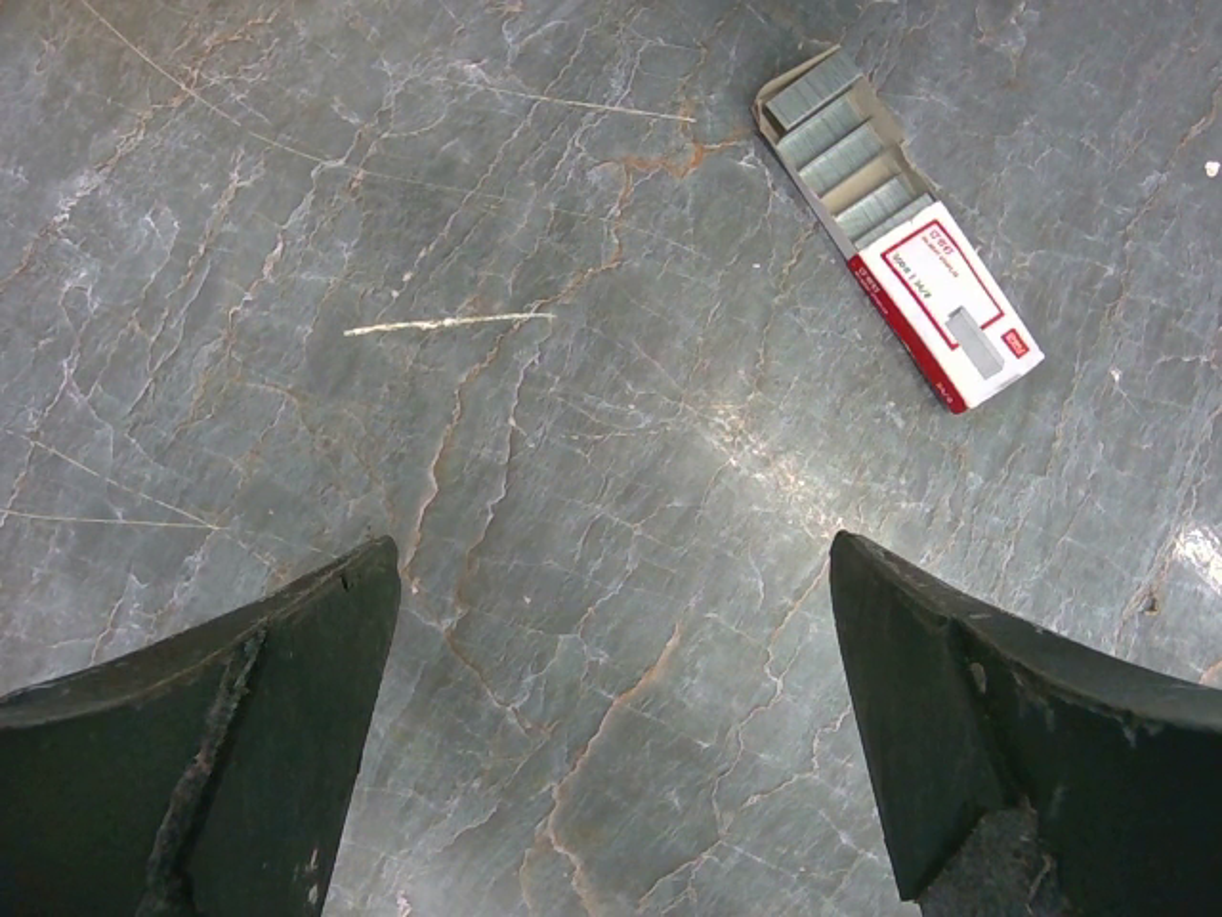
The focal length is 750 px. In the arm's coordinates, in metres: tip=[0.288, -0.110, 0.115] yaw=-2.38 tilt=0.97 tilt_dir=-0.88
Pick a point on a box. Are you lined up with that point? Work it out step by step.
Box: pixel (821, 115)
Going straight down, the gripper lands at: (580, 547)
Offset right in the picture ≈ 0.088 m
Offset up in the picture ≈ 0.157 m
Picture right, in the arm's axes = (cos(yaw), sin(yaw)) = (cos(-2.38), sin(-2.38)) = (-0.724, -0.690)
Picture up, in the arm's axes = (-sin(yaw), cos(yaw)) = (0.690, -0.724)
Move = offset right * picture right + offset up * picture up = 0.088 * (-0.724, -0.690) + 0.157 * (0.690, -0.724) = (0.045, -0.174) m
Target = tip + move = (0.288, -0.110) + (0.045, -0.174) = (0.333, -0.284) m
Length of the move = sqrt(0.045^2 + (-0.174)^2) = 0.180 m
Lined up (within 0.02 m)? 0.180 >= 0.02, so no
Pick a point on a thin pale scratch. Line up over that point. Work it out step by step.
Thin pale scratch: pixel (516, 316)
Going straight down, the gripper lands at: (580, 547)
Offset right in the picture ≈ -0.023 m
Offset up in the picture ≈ 0.079 m
Picture right, in the arm's axes = (cos(yaw), sin(yaw)) = (cos(-2.38), sin(-2.38)) = (-0.724, -0.690)
Picture up, in the arm's axes = (-sin(yaw), cos(yaw)) = (0.690, -0.724)
Move = offset right * picture right + offset up * picture up = -0.023 * (-0.724, -0.690) + 0.079 * (0.690, -0.724) = (0.071, -0.041) m
Target = tip + move = (0.288, -0.110) + (0.071, -0.041) = (0.359, -0.151) m
Length of the move = sqrt(0.071^2 + (-0.041)^2) = 0.082 m
Lined up before moving (within 0.02 m)? 0.082 >= 0.02, so no
